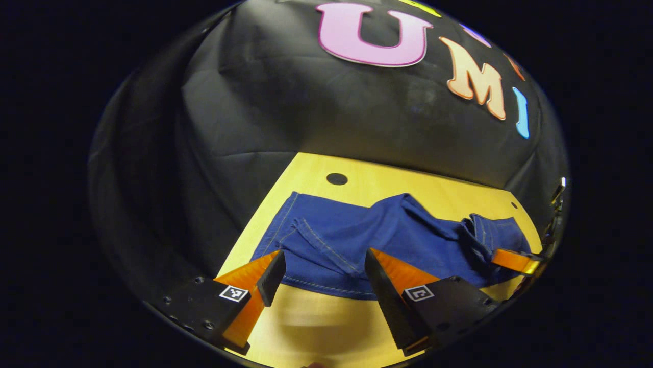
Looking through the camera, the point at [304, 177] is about 42 cm away.
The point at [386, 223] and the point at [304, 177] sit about 26 cm from each other.
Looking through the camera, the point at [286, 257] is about 21 cm away.
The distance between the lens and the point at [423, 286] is 7 cm.
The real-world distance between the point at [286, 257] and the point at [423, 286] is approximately 19 cm.
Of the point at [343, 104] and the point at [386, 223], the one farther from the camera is the point at [343, 104].
